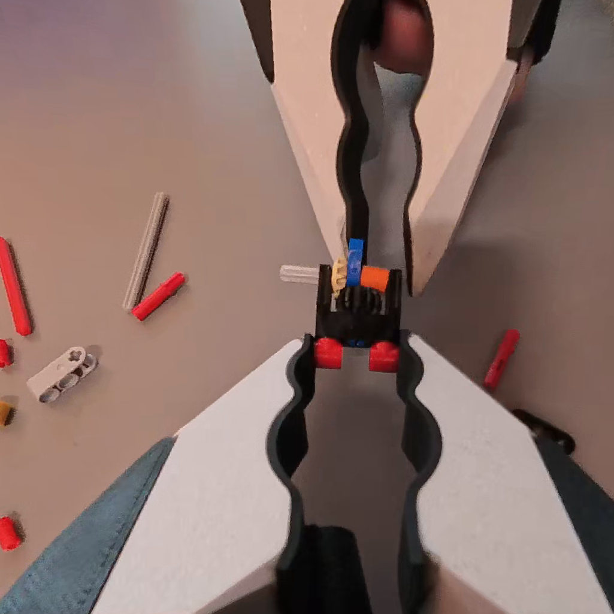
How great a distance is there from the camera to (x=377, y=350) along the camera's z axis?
13.2 cm

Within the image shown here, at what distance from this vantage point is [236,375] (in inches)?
6.95

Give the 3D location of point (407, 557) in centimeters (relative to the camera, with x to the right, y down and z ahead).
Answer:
(1.6, 3.9, 6.7)

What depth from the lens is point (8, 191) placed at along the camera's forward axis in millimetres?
235

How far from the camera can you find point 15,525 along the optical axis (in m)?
0.158

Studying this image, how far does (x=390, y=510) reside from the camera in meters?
0.145

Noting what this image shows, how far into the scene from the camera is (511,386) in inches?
6.34

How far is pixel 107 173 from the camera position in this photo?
23.4cm

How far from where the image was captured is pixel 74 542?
0.072 m

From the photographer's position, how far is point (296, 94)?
0.152m

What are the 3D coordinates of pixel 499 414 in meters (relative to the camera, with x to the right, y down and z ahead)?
(0.040, 0.023, 0.093)
